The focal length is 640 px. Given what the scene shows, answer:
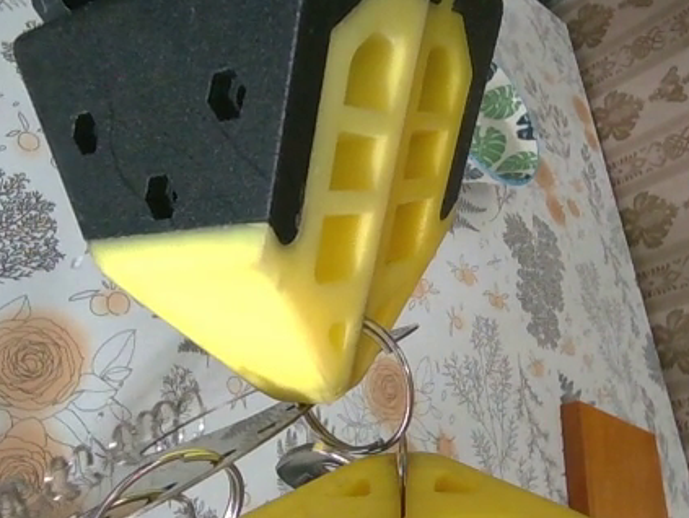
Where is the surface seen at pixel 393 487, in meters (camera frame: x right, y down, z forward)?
(0.006, 0.028, 0.078)

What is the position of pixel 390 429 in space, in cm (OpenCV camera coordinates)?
(2.7, 9.8, 36.8)

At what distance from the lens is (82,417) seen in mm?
264

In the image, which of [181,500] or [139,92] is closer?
[139,92]

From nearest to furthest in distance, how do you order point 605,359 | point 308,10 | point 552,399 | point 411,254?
point 308,10
point 411,254
point 552,399
point 605,359

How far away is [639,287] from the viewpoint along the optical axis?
68.5 centimetres

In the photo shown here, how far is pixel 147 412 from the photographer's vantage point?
28.2cm

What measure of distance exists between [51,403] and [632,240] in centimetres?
63.2

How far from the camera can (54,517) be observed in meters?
0.25

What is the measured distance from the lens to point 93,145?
0.09 meters

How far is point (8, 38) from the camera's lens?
0.30 metres

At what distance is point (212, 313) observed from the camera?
0.09 meters

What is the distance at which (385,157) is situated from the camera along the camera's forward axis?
8.9 centimetres

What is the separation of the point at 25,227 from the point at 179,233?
8.84 inches

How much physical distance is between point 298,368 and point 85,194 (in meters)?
0.04

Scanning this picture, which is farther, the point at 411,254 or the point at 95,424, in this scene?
the point at 95,424

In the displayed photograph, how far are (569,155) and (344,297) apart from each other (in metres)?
0.64

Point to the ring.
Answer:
[404,399]
